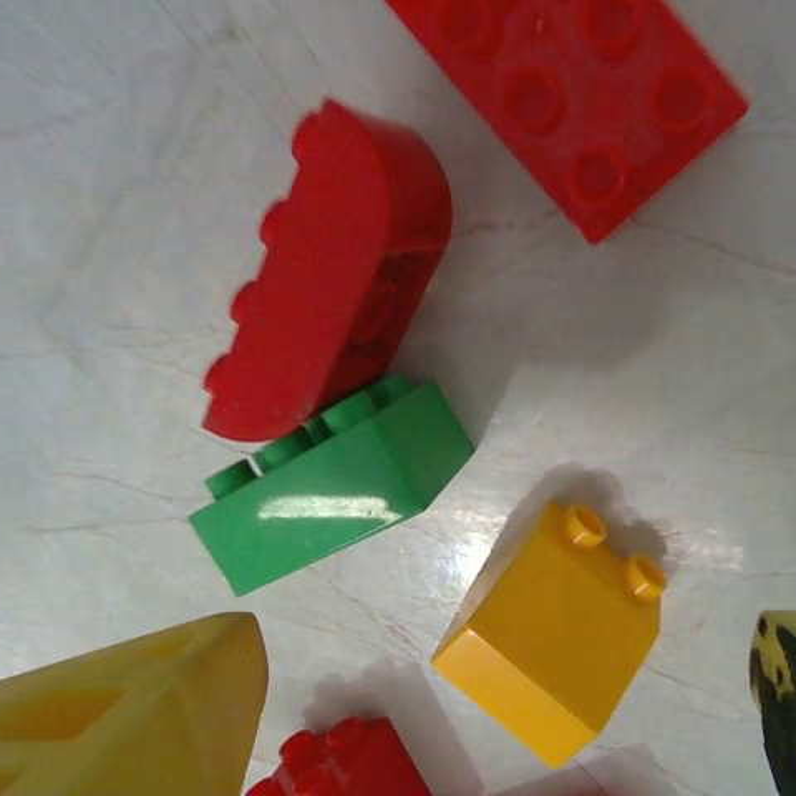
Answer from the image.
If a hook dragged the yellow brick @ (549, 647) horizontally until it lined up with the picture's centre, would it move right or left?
left
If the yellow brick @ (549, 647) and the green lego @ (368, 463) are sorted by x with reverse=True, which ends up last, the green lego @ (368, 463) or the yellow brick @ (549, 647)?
the green lego
